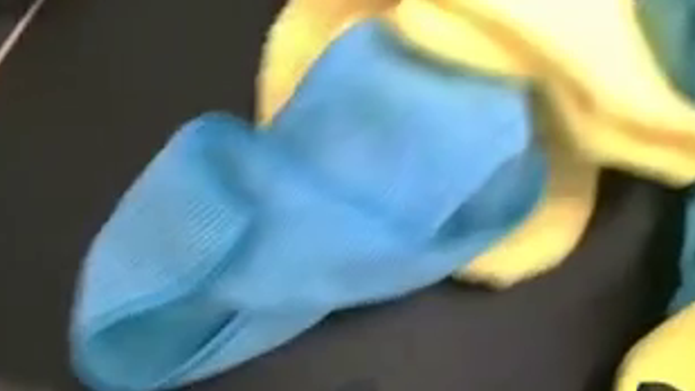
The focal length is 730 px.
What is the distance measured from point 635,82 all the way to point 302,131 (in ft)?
0.431

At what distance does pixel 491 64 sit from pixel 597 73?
0.042 metres

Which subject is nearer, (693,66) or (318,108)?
(318,108)

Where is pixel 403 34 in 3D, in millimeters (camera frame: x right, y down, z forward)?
(20, -54, 254)

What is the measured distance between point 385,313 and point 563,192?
0.091m

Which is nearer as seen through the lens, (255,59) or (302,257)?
(302,257)

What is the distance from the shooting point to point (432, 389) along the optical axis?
28.4 centimetres

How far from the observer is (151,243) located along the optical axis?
0.804 feet

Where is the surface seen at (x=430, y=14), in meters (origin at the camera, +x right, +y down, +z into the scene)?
(0.029, -0.061, 0.253)

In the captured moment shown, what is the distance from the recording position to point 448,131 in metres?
0.245

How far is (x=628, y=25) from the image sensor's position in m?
0.291

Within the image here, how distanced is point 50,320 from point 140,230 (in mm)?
55

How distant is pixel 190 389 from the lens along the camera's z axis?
269 mm

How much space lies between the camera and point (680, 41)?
328 mm

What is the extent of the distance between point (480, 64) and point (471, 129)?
0.080 ft

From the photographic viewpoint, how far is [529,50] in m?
0.255

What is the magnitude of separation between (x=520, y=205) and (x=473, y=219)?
0.026m

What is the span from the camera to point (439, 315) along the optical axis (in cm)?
29.5

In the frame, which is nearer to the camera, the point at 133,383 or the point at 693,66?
the point at 133,383

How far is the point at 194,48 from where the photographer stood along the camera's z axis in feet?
1.024

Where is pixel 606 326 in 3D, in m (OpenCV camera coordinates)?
(0.114, 0.058, 0.306)
